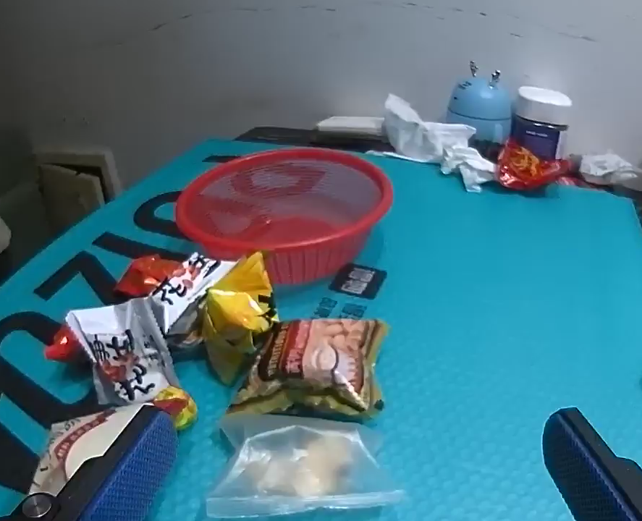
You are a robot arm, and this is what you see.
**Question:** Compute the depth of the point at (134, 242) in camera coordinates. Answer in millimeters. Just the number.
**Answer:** 423

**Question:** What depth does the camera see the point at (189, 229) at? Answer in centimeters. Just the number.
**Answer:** 32.0

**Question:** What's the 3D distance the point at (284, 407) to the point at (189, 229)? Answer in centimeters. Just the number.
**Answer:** 15.1

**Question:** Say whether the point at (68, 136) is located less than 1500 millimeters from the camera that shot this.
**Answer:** Yes.

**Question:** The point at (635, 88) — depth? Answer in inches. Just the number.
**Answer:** 17.0

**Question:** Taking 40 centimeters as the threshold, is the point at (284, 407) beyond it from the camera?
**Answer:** No.

